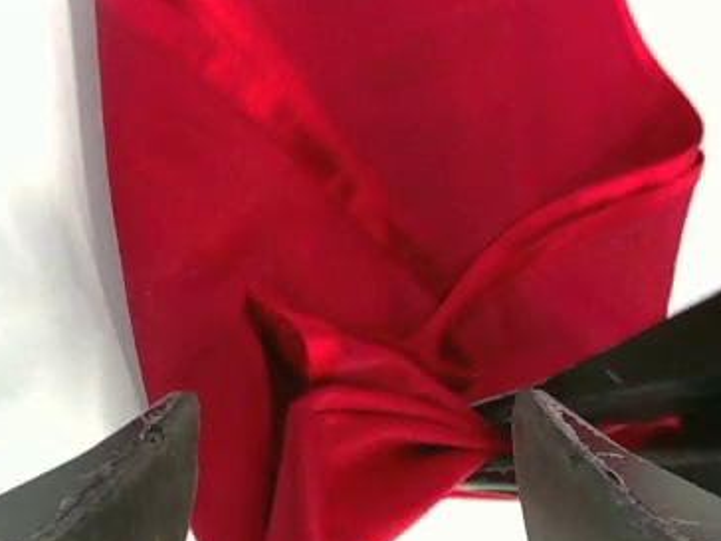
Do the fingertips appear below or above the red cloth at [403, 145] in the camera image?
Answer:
below
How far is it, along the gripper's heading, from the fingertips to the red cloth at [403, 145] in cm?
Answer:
10.5
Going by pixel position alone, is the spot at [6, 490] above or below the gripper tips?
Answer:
below
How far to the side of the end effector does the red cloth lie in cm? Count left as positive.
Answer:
-1.4
